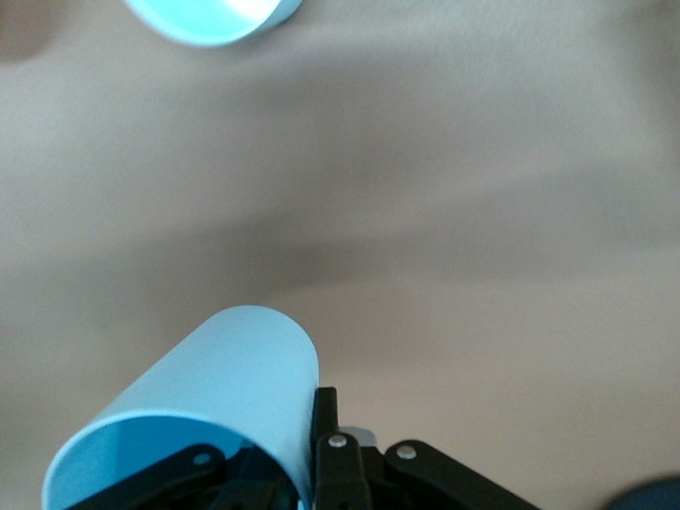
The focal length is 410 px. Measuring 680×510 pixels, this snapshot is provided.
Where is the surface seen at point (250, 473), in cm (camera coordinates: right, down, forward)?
(-2.3, 5.4, 10.2)

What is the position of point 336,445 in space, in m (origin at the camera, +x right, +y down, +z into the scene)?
(-0.002, 0.053, 0.115)

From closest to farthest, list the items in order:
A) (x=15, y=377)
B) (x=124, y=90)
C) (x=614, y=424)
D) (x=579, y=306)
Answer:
(x=124, y=90) → (x=579, y=306) → (x=614, y=424) → (x=15, y=377)

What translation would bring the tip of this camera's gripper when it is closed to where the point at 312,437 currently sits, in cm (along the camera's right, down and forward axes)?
(0.2, -0.4, -3.7)

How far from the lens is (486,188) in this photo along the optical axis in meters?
0.26

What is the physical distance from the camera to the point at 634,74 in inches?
8.88

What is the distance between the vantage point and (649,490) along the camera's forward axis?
1.160ft

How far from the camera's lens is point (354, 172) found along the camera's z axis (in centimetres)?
26.7

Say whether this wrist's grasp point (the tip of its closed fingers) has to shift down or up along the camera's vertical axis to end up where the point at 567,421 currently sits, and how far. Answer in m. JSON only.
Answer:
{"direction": "down", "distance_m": 0.078}

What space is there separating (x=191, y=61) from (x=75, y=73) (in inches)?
3.09

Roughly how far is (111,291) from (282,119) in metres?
0.20

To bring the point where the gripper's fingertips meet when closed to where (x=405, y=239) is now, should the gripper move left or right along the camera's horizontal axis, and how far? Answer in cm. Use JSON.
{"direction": "right", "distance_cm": 5.4}

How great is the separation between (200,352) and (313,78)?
0.18 meters

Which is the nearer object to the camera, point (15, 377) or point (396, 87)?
point (396, 87)

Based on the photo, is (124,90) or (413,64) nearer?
(413,64)

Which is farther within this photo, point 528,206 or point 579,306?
point 579,306

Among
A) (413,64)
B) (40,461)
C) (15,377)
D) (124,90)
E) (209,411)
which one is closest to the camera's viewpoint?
(209,411)

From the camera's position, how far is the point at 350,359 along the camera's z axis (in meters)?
0.34

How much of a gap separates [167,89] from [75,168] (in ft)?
0.31

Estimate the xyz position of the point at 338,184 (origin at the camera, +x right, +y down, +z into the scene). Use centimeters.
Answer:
(-0.3, -4.8, 27.2)

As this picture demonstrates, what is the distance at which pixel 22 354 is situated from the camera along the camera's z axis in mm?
376

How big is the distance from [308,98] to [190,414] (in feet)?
0.66

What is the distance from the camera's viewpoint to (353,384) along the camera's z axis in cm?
34.9

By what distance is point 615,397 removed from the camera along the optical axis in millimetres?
325

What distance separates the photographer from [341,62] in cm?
23.9

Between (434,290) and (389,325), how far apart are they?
0.04m

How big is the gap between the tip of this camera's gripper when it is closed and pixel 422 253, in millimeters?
153
